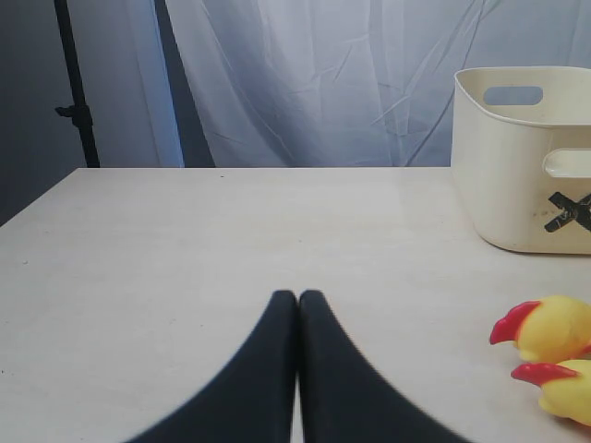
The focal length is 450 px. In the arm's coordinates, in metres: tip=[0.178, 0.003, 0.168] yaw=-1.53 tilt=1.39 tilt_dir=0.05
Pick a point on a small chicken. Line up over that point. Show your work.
Small chicken: pixel (548, 328)
Where the gripper would land: below the picture
Offset right in the picture ≈ 0.173 m
Offset up in the picture ≈ 0.145 m
Picture right, in the arm's axes = (cos(yaw), sin(yaw)) = (cos(-1.53), sin(-1.53)) = (0.041, -0.999)
Picture up, in the arm's axes = (-sin(yaw), cos(yaw)) = (0.999, 0.041)
Move = offset right · picture right + offset up · picture up = 0.173 · (0.041, -0.999) + 0.145 · (0.999, 0.041) = (0.152, -0.167) m
Goal = tip + move = (0.178, 0.003) + (0.152, -0.167) = (0.330, -0.164) m
Length of the move = √(0.152² + (-0.167)²) = 0.226 m
Lined up to begin with (within 0.02 m)? 0.226 ≥ 0.02, so no
